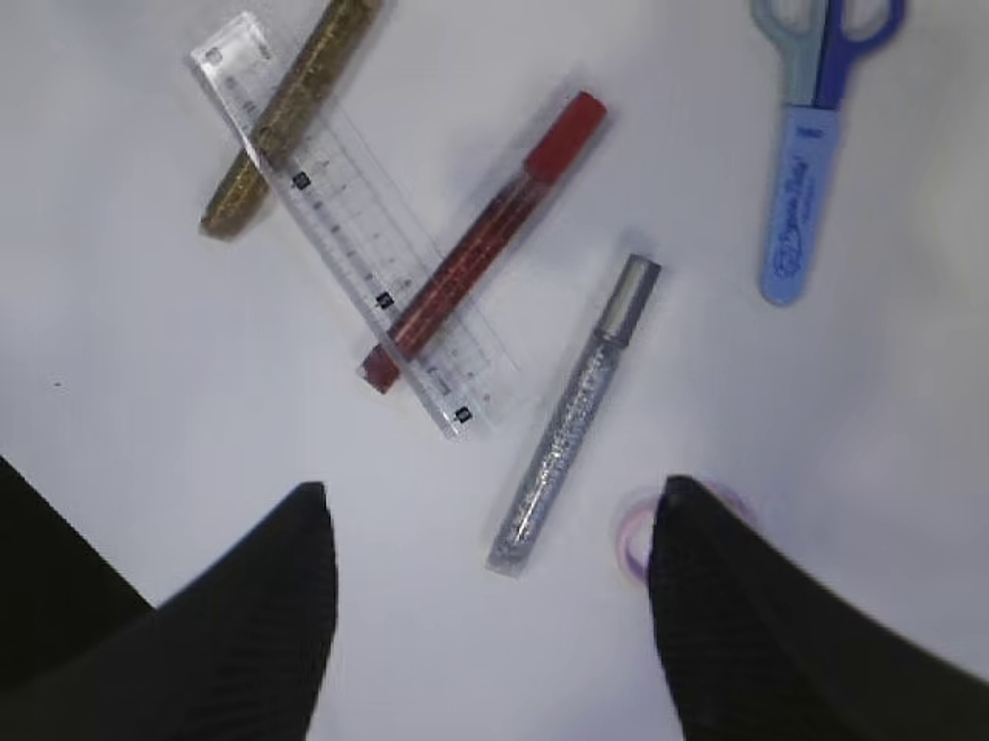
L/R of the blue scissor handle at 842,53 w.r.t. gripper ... right
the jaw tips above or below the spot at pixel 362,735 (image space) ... above
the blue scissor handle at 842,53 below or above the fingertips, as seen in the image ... above
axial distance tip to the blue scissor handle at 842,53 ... 17.9 centimeters
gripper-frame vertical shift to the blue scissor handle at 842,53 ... up: 5.5 centimeters
